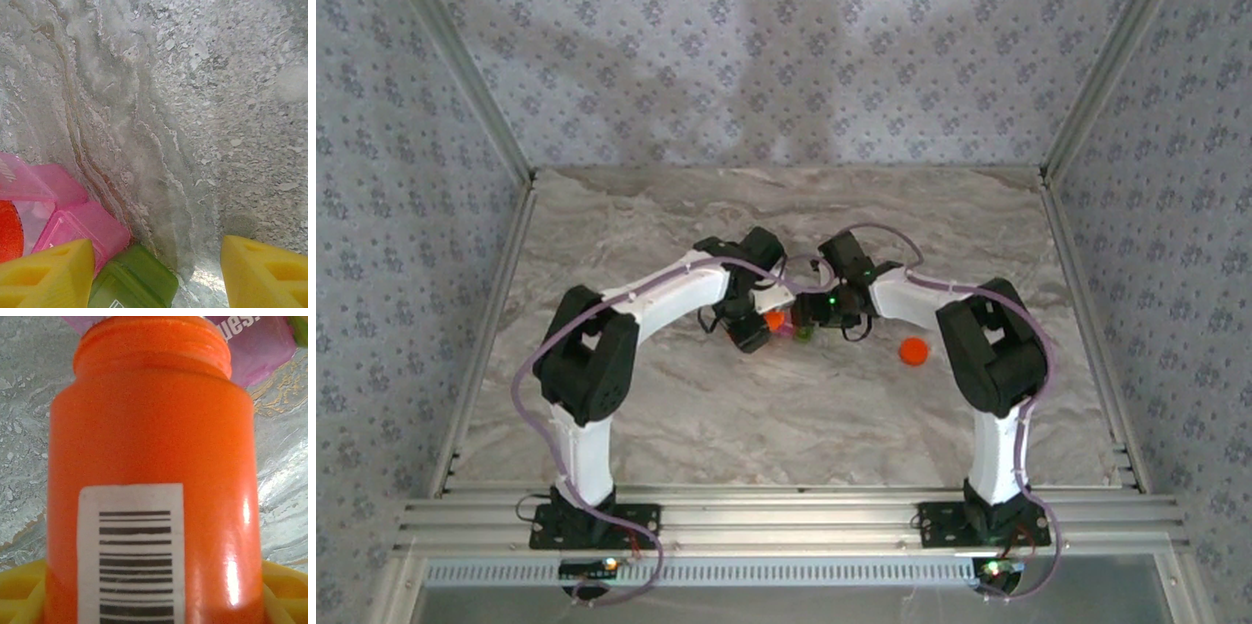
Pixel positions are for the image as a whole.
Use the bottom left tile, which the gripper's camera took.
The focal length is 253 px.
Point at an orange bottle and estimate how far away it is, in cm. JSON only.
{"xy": [152, 444], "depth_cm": 5.5}
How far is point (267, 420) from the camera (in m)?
0.11
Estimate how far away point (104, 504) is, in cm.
5.5
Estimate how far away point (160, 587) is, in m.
0.05
